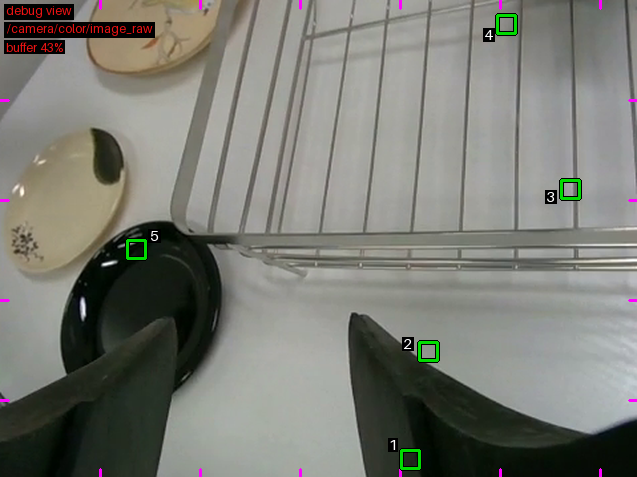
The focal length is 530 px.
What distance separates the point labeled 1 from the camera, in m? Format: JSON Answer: {"answer_m": 0.081}
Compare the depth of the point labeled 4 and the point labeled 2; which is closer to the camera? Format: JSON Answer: {"answer": "point labeled 2"}
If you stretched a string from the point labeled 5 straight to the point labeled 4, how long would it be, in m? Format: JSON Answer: {"answer_m": 0.327}
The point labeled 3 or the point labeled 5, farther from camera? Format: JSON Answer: {"answer": "point labeled 5"}
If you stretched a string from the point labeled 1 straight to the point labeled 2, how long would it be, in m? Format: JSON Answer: {"answer_m": 0.244}
